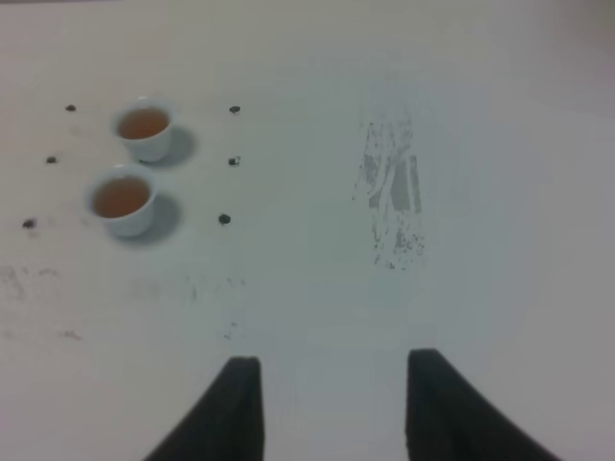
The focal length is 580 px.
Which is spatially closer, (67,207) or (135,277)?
(135,277)

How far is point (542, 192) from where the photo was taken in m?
0.487

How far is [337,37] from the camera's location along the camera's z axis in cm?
64.2

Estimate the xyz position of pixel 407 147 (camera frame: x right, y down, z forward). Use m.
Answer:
(0.093, -0.079, 0.527)

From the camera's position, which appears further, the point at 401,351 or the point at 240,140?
the point at 240,140

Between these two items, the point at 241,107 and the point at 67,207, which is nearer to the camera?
the point at 67,207

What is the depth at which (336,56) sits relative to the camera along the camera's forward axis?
0.620 meters

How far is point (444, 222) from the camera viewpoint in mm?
471

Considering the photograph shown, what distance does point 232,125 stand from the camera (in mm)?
556

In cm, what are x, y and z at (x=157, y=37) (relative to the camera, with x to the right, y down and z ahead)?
(-16.6, -22.0, 65.4)

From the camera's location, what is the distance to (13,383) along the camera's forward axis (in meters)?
0.399

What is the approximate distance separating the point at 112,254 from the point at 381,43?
0.365 meters

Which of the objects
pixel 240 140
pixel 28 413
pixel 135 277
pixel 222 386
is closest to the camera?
pixel 222 386

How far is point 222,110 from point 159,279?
0.664 ft

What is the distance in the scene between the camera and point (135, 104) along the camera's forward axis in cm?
50.3

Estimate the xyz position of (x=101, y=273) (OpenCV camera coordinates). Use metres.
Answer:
(-0.159, 0.030, 0.453)

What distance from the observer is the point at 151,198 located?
0.451m

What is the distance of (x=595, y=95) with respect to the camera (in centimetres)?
56.2

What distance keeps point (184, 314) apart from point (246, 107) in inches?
9.36

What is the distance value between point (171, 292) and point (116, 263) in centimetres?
5.5

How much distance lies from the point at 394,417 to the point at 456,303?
9.9 centimetres

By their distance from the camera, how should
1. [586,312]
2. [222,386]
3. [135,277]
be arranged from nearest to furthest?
[222,386]
[586,312]
[135,277]

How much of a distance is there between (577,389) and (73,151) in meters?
0.459
